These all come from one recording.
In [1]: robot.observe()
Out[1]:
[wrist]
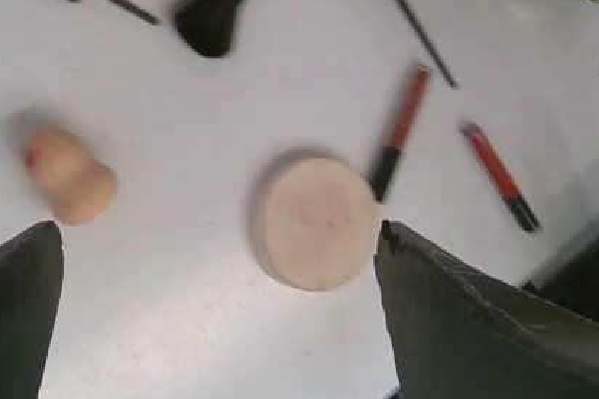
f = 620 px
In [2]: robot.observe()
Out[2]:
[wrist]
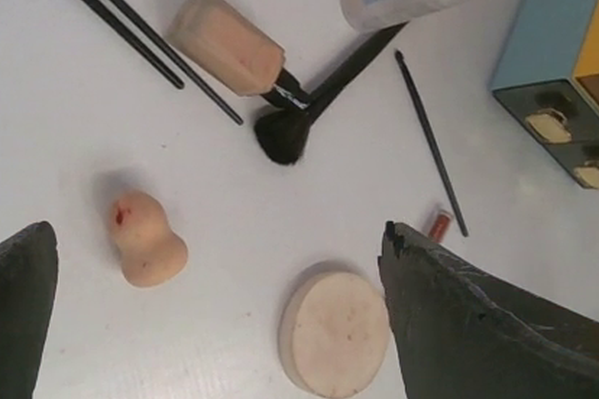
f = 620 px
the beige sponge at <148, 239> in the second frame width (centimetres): 3.2
